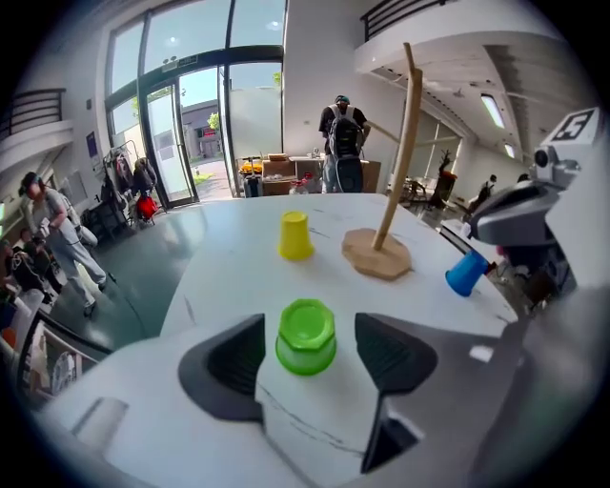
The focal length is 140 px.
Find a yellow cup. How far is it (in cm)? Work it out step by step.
Location: (295, 244)
Endpoints: (280, 235), (309, 235)
Span in pixels = 309 - 280 = 29 px
Actual span ~ 5.4 cm
Distance = focal length * actual span / span in pixels = 140 * 5.4 / 29 = 26.1 cm
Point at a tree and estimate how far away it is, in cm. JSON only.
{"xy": [214, 122], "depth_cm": 179.1}
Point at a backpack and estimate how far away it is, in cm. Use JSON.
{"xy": [346, 136], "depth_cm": 128.0}
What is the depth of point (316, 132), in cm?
211.0
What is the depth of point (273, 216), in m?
0.424
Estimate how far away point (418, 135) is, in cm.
254.1
